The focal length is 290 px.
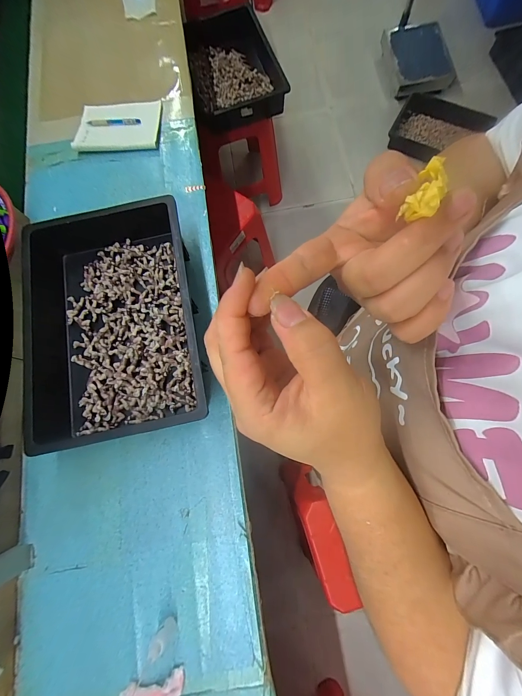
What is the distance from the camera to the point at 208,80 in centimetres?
108.5

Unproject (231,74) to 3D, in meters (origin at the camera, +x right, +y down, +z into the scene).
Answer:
(-0.114, -1.058, 1.101)

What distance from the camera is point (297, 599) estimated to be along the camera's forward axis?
1202 millimetres

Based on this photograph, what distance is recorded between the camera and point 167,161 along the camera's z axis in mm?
714

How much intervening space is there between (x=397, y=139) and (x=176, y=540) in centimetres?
199.4

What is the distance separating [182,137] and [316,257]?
793 mm

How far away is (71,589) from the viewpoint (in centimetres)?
49.9

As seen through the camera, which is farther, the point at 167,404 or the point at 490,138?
the point at 167,404

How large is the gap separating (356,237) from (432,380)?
9.2 cm

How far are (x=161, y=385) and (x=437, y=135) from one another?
1850 millimetres

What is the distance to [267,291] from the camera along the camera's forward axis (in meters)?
0.131

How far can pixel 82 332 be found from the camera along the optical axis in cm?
59.1

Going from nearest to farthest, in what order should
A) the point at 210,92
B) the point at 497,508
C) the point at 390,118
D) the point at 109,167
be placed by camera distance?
the point at 497,508, the point at 109,167, the point at 210,92, the point at 390,118

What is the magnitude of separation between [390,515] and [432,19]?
259.0 centimetres

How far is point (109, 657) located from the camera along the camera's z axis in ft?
1.556

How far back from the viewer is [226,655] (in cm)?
47.1

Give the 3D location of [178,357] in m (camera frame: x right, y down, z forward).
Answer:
(-0.163, 0.019, 0.566)

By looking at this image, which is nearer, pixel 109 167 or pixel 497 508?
pixel 497 508

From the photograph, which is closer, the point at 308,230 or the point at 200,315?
the point at 200,315

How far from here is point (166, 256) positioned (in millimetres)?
630

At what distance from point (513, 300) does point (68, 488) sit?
2.283 feet

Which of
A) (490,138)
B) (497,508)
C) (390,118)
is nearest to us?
(497,508)

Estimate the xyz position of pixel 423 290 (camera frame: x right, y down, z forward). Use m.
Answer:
(0.076, -0.027, 0.133)
